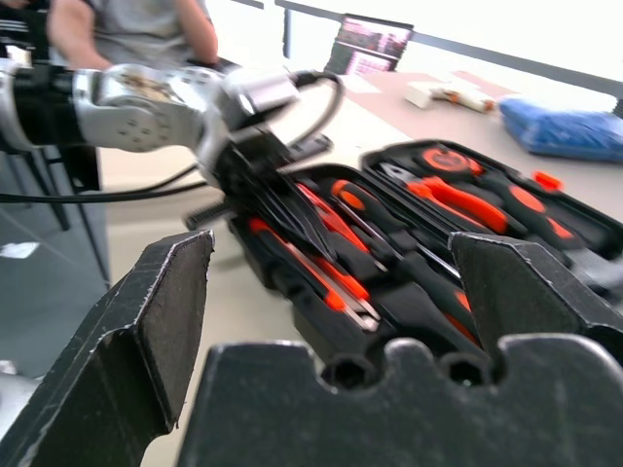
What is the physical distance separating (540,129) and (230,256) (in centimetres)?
42.8

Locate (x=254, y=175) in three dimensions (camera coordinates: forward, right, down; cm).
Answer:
(27.3, -3.8, -4.2)

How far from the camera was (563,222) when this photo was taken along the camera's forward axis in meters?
0.325

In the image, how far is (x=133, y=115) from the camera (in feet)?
0.934

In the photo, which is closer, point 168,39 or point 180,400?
point 180,400

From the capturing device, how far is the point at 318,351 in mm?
226

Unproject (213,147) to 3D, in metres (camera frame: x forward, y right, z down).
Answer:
(0.270, -0.066, -0.061)

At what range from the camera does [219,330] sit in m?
0.243

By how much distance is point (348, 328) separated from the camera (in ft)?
0.736

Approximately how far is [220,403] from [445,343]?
19.6 centimetres

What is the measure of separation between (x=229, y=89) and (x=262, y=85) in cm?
2.1

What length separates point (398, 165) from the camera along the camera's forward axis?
0.401m

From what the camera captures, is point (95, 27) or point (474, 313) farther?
point (95, 27)

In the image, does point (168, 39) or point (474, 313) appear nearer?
point (474, 313)

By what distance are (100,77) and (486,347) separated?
316mm

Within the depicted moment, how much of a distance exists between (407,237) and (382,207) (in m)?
0.042

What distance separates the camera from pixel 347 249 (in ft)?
0.912

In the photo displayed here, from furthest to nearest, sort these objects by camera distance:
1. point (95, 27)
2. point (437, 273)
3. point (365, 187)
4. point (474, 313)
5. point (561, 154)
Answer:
point (95, 27)
point (561, 154)
point (365, 187)
point (437, 273)
point (474, 313)

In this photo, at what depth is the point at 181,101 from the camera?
28.7 centimetres

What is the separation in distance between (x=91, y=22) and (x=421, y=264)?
107.2cm

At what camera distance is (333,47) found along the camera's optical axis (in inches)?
47.24

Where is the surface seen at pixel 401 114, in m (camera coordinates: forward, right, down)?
(0.600, 0.146, -0.188)

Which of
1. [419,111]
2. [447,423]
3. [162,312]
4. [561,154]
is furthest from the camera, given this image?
[419,111]
